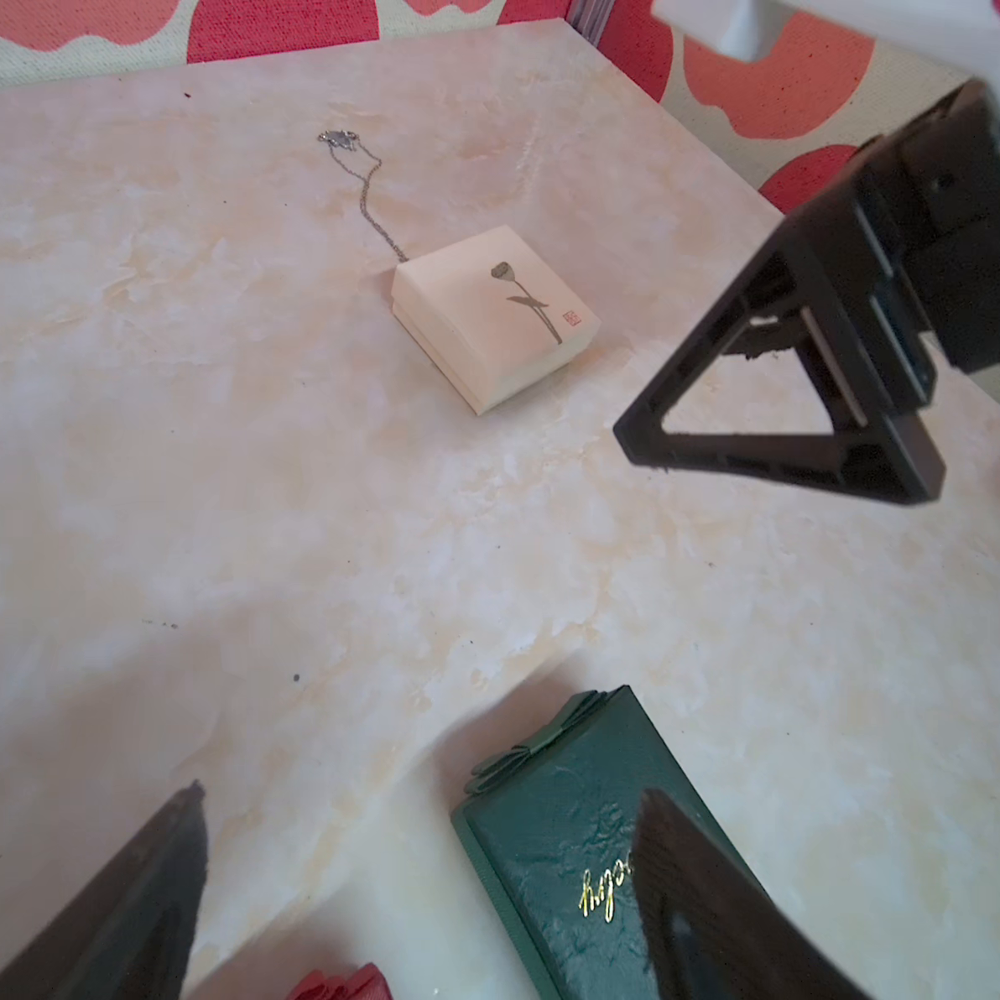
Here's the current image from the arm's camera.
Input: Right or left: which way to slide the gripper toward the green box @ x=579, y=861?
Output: right
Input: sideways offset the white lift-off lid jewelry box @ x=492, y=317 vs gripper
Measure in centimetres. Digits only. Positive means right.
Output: 4
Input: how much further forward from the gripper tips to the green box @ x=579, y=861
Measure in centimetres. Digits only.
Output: 6
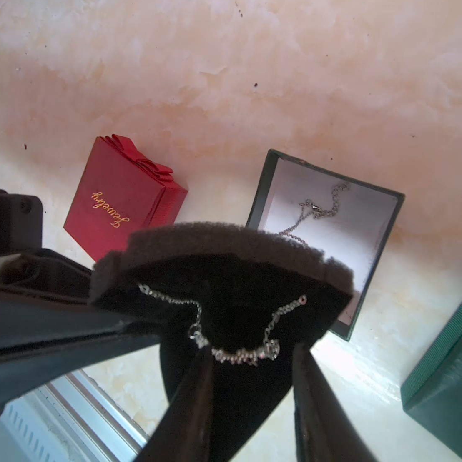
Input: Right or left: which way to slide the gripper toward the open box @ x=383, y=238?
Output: right
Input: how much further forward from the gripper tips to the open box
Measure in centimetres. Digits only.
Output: 8
